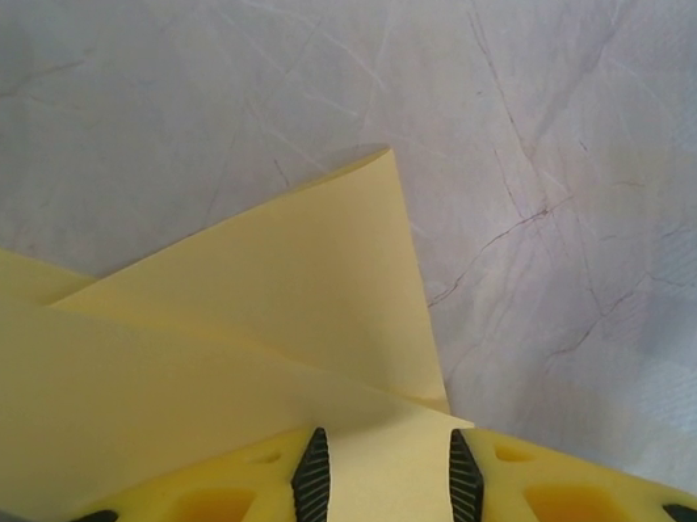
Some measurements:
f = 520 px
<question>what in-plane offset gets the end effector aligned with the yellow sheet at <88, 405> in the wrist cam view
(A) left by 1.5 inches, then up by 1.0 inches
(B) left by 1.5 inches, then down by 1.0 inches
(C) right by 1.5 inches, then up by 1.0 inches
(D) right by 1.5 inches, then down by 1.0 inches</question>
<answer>A</answer>
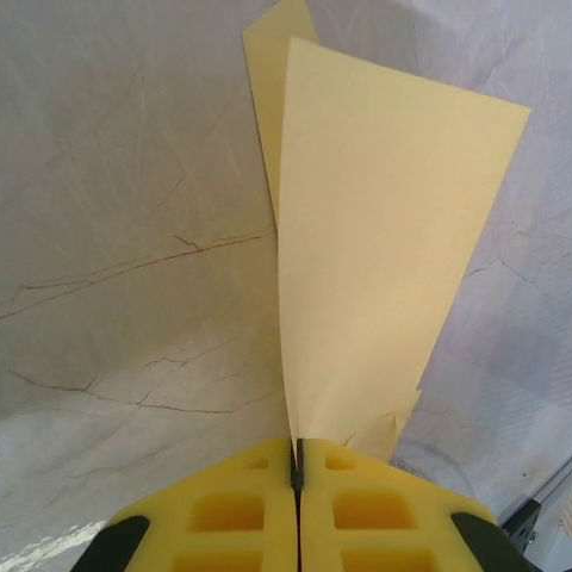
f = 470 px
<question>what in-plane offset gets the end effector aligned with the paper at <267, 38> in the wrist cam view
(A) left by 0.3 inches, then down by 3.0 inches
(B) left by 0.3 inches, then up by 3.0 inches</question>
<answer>B</answer>
